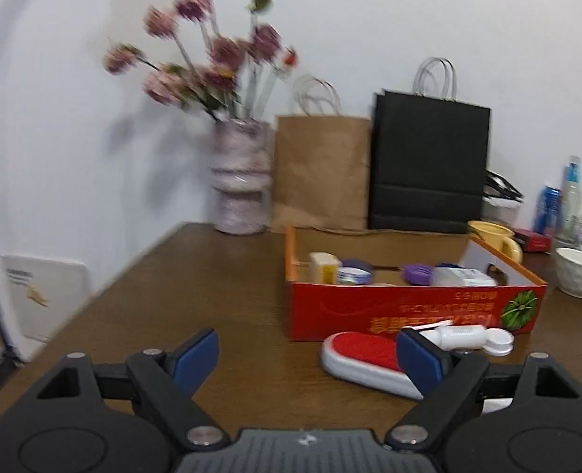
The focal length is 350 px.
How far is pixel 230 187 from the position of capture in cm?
70.7

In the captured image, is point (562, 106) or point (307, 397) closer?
point (307, 397)

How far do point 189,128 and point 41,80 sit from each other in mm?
544

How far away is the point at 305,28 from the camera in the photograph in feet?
2.354

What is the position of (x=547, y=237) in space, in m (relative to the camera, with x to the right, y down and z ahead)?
(0.668, -0.004, 0.735)

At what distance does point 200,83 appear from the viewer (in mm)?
642

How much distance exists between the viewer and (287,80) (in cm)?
75.7

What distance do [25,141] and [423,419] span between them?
1191 mm

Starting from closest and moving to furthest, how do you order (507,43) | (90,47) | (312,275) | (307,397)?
(307,397)
(312,275)
(507,43)
(90,47)

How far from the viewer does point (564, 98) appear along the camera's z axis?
695 mm

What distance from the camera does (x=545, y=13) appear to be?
24.75 inches

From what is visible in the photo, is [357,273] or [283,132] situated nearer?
[357,273]

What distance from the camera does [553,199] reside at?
0.732m

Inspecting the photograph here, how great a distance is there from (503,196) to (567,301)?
308mm

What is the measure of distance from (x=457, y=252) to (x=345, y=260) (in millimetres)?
208

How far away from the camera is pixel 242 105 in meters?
0.771

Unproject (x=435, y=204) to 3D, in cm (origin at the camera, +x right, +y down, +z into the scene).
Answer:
(30.7, -7.0, 70.2)

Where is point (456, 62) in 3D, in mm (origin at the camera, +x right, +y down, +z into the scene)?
(398, -430, 712)

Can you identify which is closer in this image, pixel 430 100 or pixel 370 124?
pixel 430 100

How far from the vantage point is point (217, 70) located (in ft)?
1.847

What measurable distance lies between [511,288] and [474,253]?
0.212 meters

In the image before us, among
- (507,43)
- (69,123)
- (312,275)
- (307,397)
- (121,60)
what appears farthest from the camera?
(69,123)

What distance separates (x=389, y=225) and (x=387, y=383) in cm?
48.3
